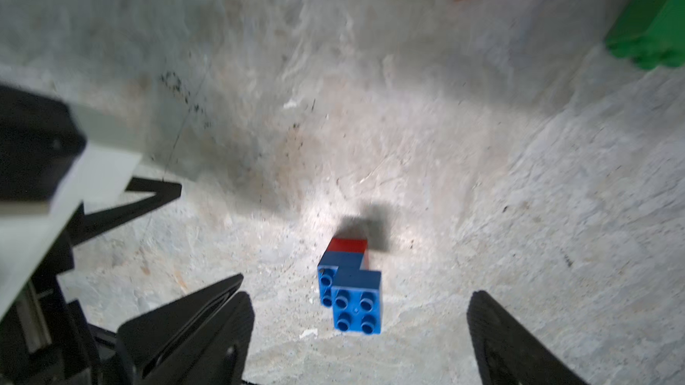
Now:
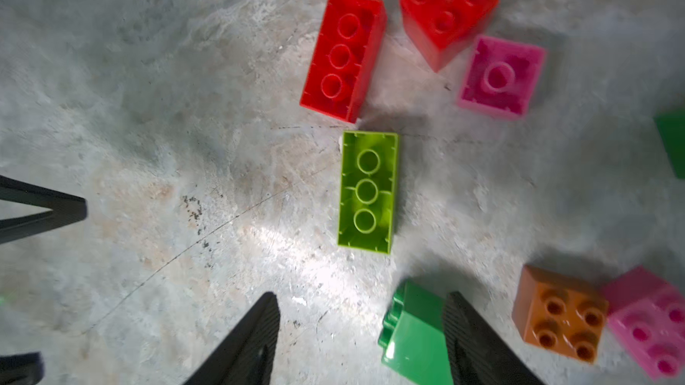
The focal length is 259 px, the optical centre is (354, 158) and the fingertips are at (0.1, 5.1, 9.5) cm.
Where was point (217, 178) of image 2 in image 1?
[179, 41]
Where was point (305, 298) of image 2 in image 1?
[294, 99]
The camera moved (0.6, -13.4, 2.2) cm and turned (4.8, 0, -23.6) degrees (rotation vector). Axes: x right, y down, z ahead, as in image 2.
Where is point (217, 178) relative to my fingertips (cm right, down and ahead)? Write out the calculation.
Same point in image 1: (179, 41)
Lens distortion: small
Corrected for the turn = (179, 41) rotated by (-4.8, 0, 23.6) degrees = (241, 9)
Shift in y = 9 - 178 = -169 px
Pixels from centre = 9 - 158 = -149 px
Depth = (focal length * move down - pixels from centre * move ahead) / shift = (259 * (-13.4) - (-149) * 2.2) / (-169) = (-3470.6 - (-327.8)) / (-169) = -3142.8 / (-169) = 18.6 cm
Right of the camera = (x - centre x) * depth / focal length = (217 - 354) * 18.6 / 259 = -9.8 cm
Down from the camera = (y - centre y) * depth / focal length = (178 - 158) * 18.6 / 259 = 1.4 cm
Offset = (right, down, depth) - fingertips = (-9.8, 1.4, 18.6) - (0.1, 5.1, 9.5) = (-9.9, -3.7, 9.1) cm
Between the fingers? no
